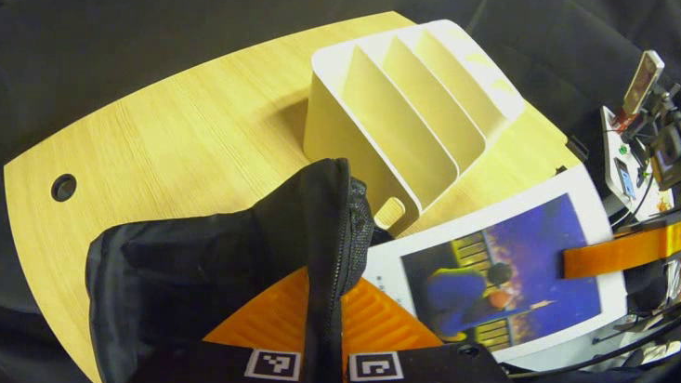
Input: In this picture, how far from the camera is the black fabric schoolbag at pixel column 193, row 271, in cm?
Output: ~31.2 cm
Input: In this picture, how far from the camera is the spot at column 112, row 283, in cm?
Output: ~26.8 cm
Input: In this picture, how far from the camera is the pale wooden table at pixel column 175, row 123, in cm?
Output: ~44.6 cm
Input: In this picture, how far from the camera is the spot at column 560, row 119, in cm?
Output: ~100.6 cm
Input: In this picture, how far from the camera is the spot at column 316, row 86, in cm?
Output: ~32.7 cm
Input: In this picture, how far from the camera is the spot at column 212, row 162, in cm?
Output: ~42.8 cm
